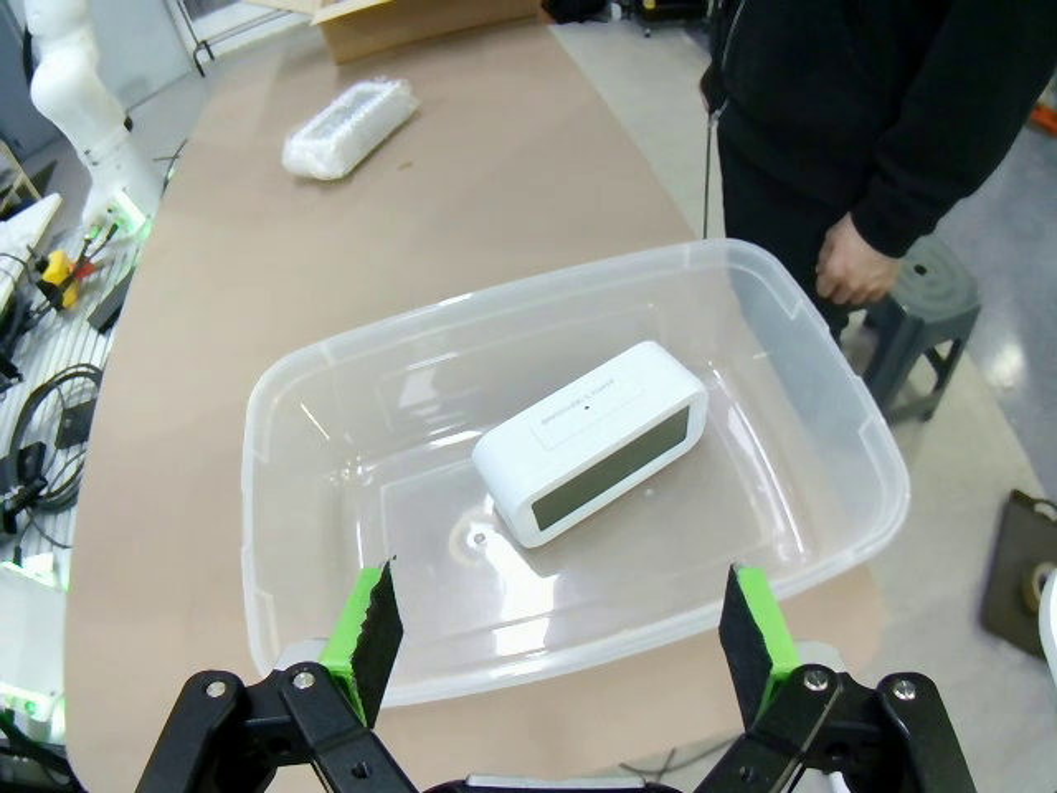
The range from the camera to the bare clock located at [595, 443] is 31.8 cm.
The real-world length of the bare clock located at [595, 443] comes to approximately 13.3 cm.
The scene depth at the loose wrapped clock located at [347, 128] is 58.7 cm.
